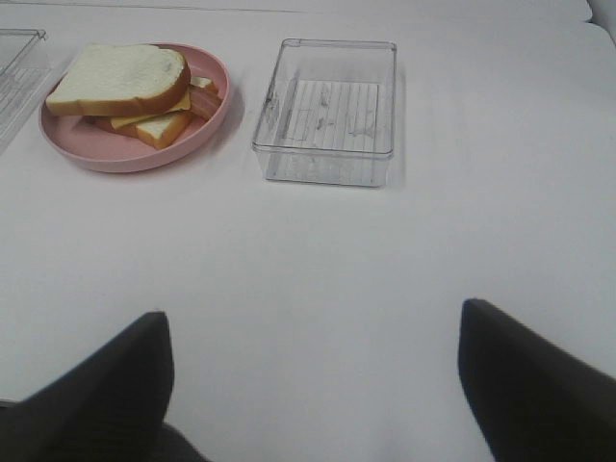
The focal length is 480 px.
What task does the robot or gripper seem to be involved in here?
It seems to be a tabletop task of handling or arranging food, though nothing is being gripped yet.
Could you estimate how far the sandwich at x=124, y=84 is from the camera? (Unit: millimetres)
503
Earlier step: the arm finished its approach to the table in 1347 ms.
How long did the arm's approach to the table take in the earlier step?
The approach took 1347 ms.
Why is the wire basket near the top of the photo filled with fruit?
It isn't filled with fruit; the wire basket looks empty.
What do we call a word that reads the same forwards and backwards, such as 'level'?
A word that reads the same in both directions is called a palindrome.
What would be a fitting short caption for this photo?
Food and wire basket on a white table
